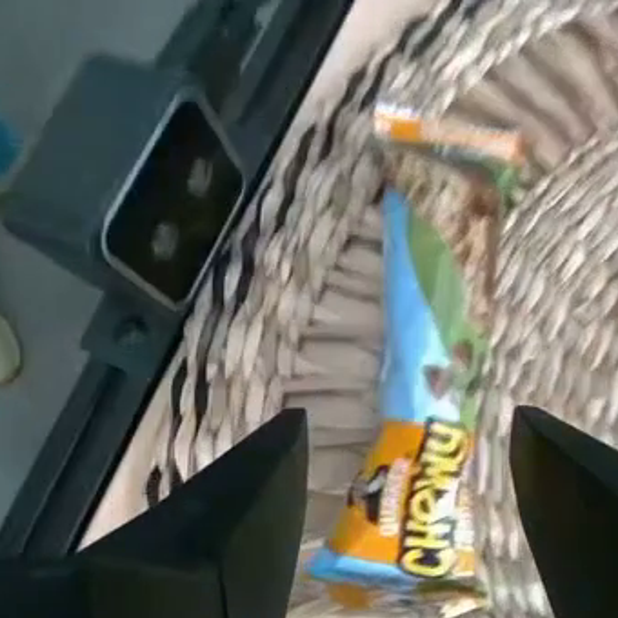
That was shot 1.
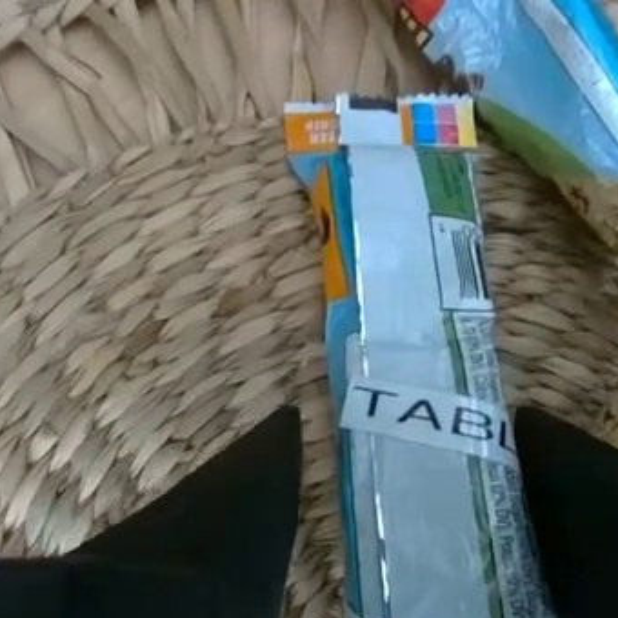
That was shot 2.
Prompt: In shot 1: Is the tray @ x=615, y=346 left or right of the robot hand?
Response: right

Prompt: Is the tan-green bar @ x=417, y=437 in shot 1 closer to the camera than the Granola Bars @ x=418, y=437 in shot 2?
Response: no

